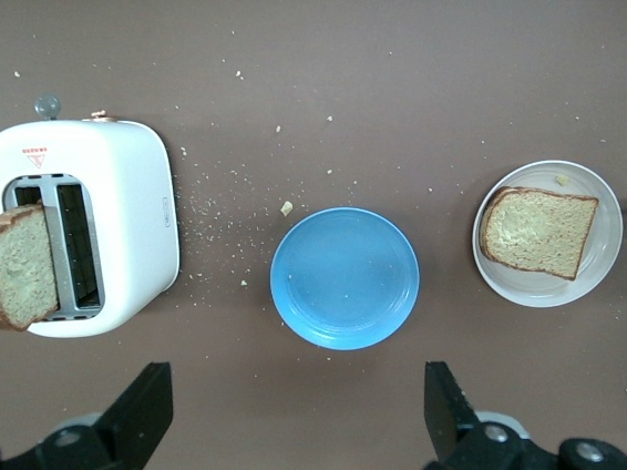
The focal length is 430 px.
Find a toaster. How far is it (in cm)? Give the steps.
Position in the image: (98, 171)
Edge pixels: (68, 119), (100, 332)
Size in pixels = sqrt((100 - 68)^2 + (332 - 119)^2) = 215 px
Actual size ≈ 21.4 cm
Distance = focal length * actual size / size in pixels = 430 * 21.4 / 215 = 42.8 cm
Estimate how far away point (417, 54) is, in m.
0.545
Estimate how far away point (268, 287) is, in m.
0.597
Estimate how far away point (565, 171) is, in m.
0.557
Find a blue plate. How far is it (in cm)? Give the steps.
Position in the image: (343, 278)
Edge pixels: (293, 330), (396, 227)
Size in pixels = sqrt((396 - 293)^2 + (330 - 227)^2) = 146 px
Actual size ≈ 19.7 cm
Distance = focal length * actual size / size in pixels = 430 * 19.7 / 146 = 58.0 cm
